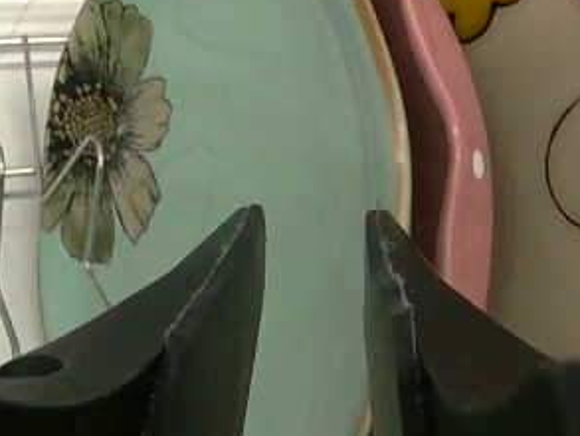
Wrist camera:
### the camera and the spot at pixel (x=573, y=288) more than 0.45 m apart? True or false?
false

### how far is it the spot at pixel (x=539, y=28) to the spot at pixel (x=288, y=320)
They're about 0.102 m apart.

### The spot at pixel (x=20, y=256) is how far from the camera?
0.329 m from the camera.

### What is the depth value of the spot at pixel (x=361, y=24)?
The spot at pixel (x=361, y=24) sits about 0.165 m away.

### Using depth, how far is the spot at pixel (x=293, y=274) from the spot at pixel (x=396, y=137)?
Estimated: 0.048 m.

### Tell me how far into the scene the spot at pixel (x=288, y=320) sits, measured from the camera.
Approximately 0.189 m.

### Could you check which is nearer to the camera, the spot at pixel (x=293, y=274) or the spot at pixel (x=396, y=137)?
The spot at pixel (x=396, y=137) is the nearer one.

